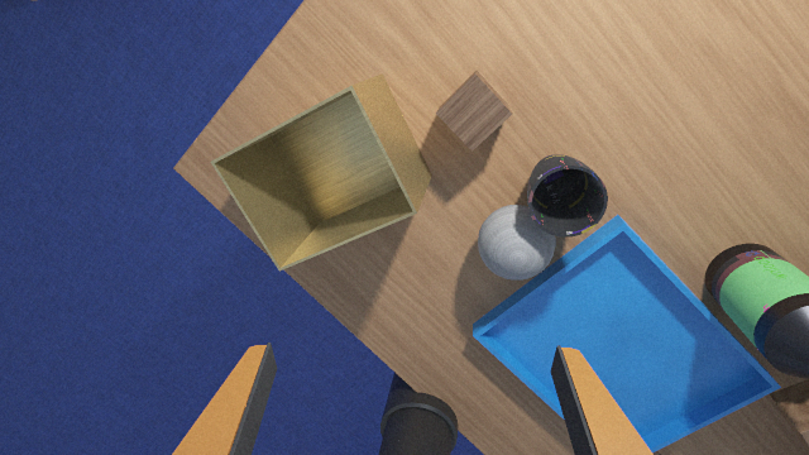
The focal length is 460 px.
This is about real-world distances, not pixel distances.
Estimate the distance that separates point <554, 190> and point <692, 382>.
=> 25 centimetres
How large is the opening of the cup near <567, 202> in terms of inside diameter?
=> 5 centimetres
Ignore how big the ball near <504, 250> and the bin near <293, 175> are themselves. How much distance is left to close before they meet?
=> 6 centimetres
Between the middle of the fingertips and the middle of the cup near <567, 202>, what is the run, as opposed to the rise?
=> 9 centimetres
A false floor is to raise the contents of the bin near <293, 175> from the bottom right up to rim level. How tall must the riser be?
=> 10 centimetres
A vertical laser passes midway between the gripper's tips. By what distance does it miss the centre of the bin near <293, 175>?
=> 11 centimetres
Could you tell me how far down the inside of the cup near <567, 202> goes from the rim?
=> 7 centimetres
